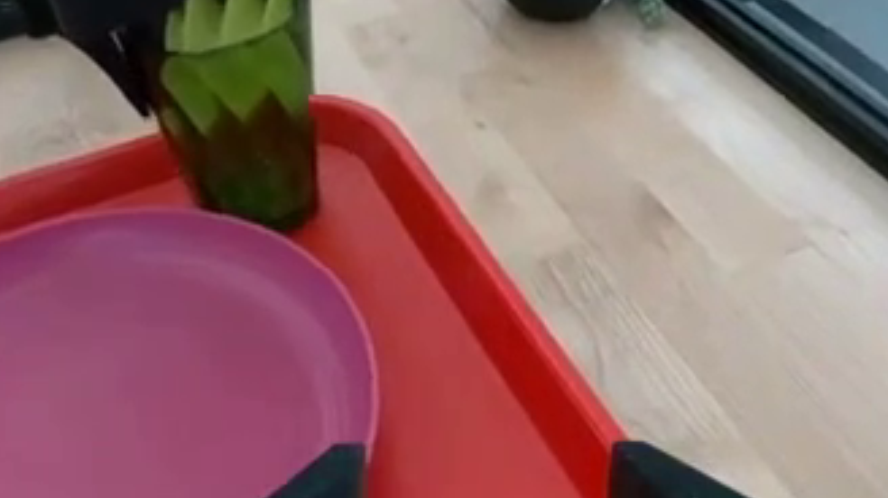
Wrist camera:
**Question:** To head to the green cup, should the plate near (98, 385) move down or up in the image?
**Answer:** Up

**Question:** Would you say the claw sits to the left of the green cup? (yes/no)
**Answer:** No

**Question:** As the image shows it, is the plate near (98, 385) left or right of the green cup?
**Answer:** Left

**Question:** Is 0.2 metres of forward travel enough to carry the fingertips beyond the point where they line up with the green cup? (yes/no)
**Answer:** No

